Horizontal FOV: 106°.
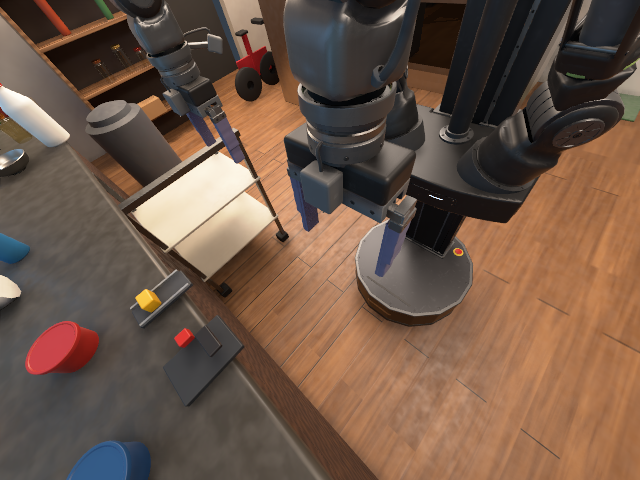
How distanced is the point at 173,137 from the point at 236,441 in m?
3.351

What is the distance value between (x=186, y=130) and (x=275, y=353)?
2.881 metres

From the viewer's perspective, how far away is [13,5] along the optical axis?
181.4 cm

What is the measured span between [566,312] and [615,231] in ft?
2.225

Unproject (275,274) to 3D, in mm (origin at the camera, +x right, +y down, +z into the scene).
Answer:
(-304, 236, 1636)

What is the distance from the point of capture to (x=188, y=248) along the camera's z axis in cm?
153.5

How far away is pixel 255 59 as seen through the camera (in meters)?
2.906

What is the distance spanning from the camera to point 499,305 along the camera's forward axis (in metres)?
1.312

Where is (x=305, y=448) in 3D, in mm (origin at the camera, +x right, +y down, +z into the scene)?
(-24, 351, 403)

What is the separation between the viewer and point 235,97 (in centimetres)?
321.6

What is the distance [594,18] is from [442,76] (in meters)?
2.635

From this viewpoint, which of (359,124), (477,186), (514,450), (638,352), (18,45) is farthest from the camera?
(18,45)

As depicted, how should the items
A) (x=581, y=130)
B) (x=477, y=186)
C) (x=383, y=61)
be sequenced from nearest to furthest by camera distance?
(x=383, y=61)
(x=581, y=130)
(x=477, y=186)

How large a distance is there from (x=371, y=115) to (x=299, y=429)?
0.861 meters

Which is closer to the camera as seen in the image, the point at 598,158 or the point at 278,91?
the point at 598,158

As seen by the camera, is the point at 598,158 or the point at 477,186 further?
the point at 598,158

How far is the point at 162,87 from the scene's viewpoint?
271.0 cm

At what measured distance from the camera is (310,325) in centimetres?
141.1

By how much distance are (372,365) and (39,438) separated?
116.5 cm

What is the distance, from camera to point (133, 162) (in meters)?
2.012

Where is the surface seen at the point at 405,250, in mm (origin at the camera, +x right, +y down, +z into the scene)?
(466, 57, 1305)

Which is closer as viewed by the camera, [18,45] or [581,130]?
[581,130]

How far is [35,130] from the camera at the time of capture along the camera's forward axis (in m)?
1.080
